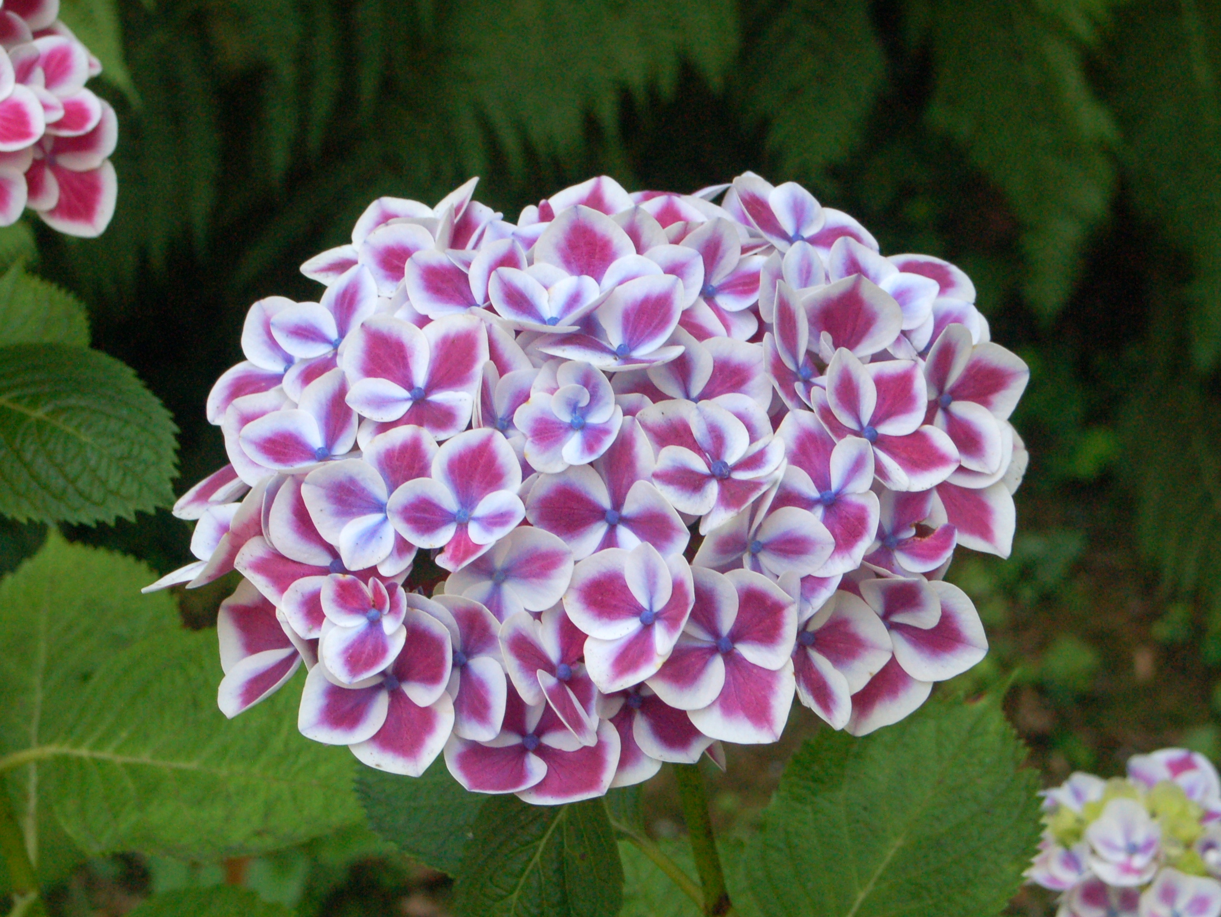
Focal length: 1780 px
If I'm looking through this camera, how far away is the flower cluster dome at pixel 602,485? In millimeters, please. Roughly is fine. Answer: 348mm.
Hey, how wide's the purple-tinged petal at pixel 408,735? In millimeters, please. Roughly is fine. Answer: 20mm.
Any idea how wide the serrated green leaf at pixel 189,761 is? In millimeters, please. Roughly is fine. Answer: 84mm.
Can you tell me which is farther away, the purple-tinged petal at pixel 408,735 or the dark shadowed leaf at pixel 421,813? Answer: The dark shadowed leaf.
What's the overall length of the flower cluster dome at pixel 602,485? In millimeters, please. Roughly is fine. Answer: 166mm.
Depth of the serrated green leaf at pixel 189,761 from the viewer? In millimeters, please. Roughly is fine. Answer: 478mm.
